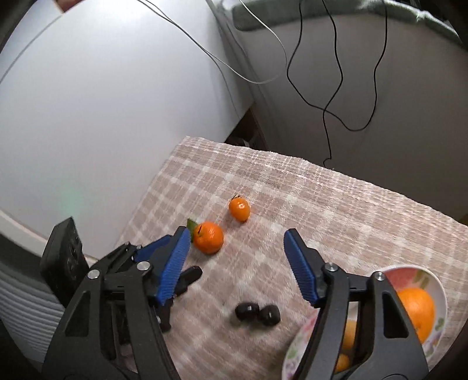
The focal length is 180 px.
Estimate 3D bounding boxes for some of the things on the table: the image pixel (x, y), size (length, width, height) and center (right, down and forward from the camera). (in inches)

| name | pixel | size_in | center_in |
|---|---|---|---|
| black round object | [244, 311] | [0.9, 0.8, 0.8] | [0.6, 4.9, 6.2] |

